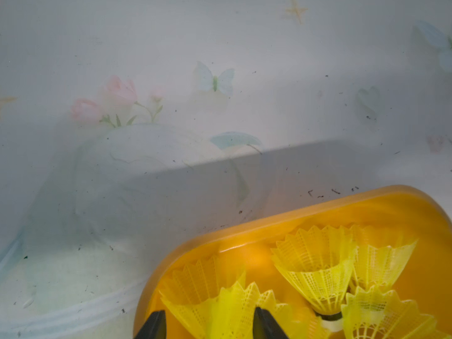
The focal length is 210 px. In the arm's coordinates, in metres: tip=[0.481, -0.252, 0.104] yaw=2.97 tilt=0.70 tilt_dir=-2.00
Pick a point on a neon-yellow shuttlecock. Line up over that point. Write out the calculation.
Neon-yellow shuttlecock: at (376, 314)
Going straight down, the gripper lands at: (187, 278)
Gap right in the picture ≈ 0.144 m
Gap up in the picture ≈ -0.024 m
Picture right, in the arm's axes = (cos(yaw), sin(yaw)) = (cos(2.97), sin(2.97)) = (-0.985, 0.171)
Picture up, in the arm's axes = (-sin(yaw), cos(yaw)) = (-0.171, -0.985)
Move = gap right × picture right + gap up × picture up = 0.144 × (-0.985, 0.171) + (-0.024) × (-0.171, -0.985) = (-0.138, 0.048) m
Goal = tip + move = (0.481, -0.252) + (-0.138, 0.048) = (0.343, -0.204) m
Length of the move = √((-0.138)² + 0.048²) = 0.146 m
Lined up before moving (within 0.02 m)? 0.146 ≥ 0.02, so no
